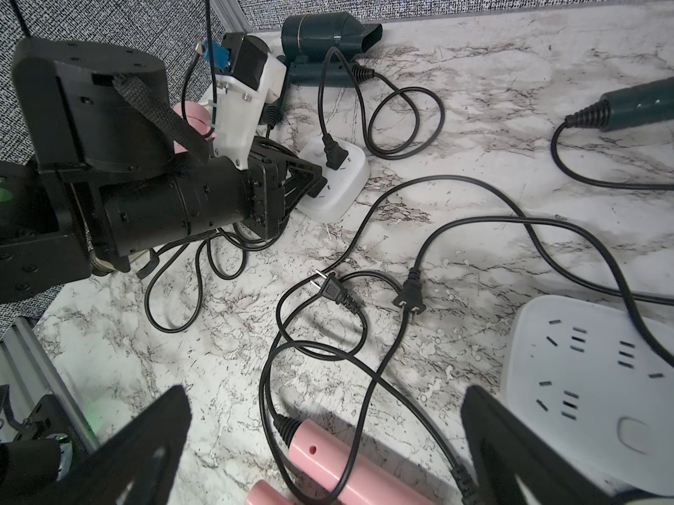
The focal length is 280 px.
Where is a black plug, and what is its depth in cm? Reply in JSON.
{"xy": [333, 291], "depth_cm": 29.9}
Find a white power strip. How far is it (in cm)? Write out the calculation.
Pixel: (589, 386)
Endpoints: (581, 462), (636, 331)
Apparent size = sqrt((636 - 581)**2 + (462 - 331)**2) = 142 px
Actual size ~ 8.9 cm
Distance = focal length * actual size / apparent size = 280 * 8.9 / 142 = 17.5 cm
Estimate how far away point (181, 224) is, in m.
0.21
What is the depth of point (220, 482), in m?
0.28
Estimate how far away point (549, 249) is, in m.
0.26
